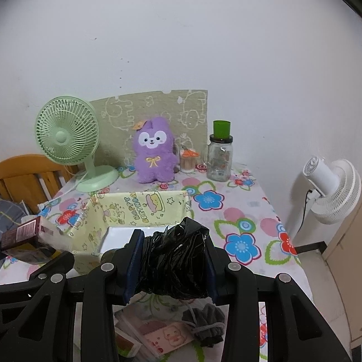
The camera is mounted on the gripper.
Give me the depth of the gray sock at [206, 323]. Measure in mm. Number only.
163

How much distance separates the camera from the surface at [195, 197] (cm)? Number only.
47.0

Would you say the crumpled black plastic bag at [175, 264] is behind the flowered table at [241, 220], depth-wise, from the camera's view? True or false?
False

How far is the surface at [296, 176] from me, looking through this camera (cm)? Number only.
68.1

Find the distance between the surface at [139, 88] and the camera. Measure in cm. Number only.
52.7

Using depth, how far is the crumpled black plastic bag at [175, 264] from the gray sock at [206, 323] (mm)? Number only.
155

